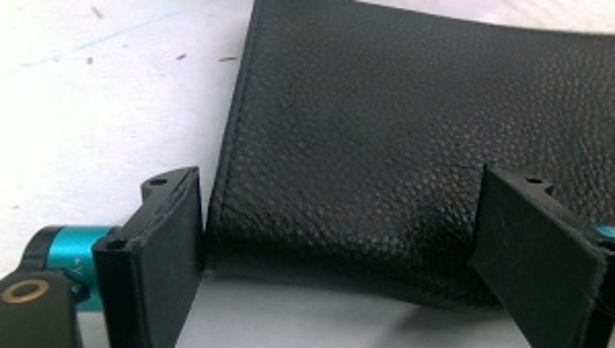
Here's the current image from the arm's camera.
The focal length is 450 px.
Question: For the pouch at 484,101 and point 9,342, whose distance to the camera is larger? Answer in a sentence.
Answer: Checking the pouch at 484,101 against point 9,342, the farther from the camera turns out to be the pouch at 484,101.

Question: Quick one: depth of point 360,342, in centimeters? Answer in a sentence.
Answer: Relative to the camera, point 360,342 sits at a depth of 10 cm.

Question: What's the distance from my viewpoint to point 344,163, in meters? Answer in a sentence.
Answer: In this image, the depth of point 344,163 is roughly 0.10 m.

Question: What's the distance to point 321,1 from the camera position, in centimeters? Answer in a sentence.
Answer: Relative to the camera, point 321,1 sits at a depth of 14 cm.

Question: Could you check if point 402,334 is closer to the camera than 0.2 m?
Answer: yes

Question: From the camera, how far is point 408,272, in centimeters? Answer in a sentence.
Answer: The estimated depth of point 408,272 from the camera is 9 cm.

